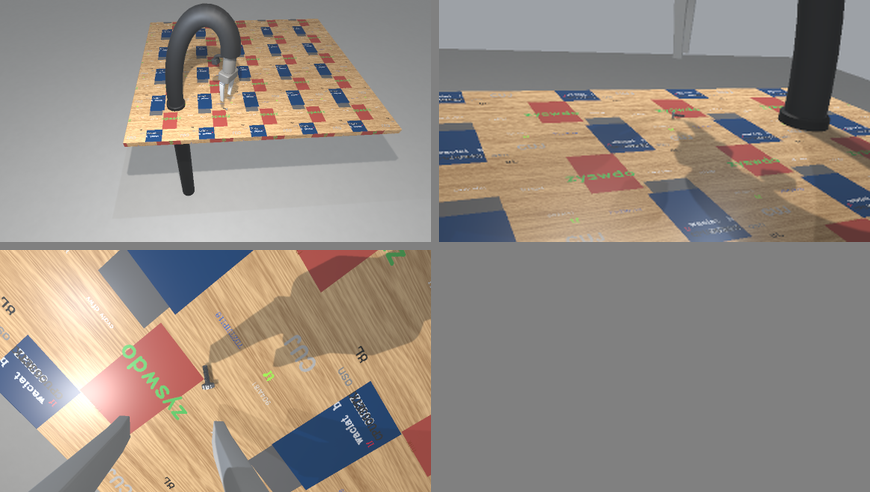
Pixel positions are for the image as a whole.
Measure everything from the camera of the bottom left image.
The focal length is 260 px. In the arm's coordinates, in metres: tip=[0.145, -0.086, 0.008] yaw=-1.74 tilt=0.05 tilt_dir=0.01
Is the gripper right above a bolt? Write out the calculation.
Bolt: at (207, 379)
Where the gripper would land: (181, 388)
Error right in the image ≈ 0.023 m
Error up in the image ≈ 0.012 m
Image right, in the arm's axes = (cos(yaw), sin(yaw)) = (cos(-1.74), sin(-1.74)) = (-0.168, -0.986)
Image up, in the arm's axes = (-sin(yaw), cos(yaw)) = (0.986, -0.168)
Move = error right · image right + error up · image up = 0.023 · (-0.168, -0.986) + 0.012 · (0.986, -0.168) = (0.008, -0.025) m
New position = tip + move = (0.145, -0.086) + (0.008, -0.025) = (0.153, -0.111) m
Length of the move = √(0.008² + (-0.025)²) = 0.026 m
Lined up (within 0.02 m)? 0.026 ≥ 0.02, so no
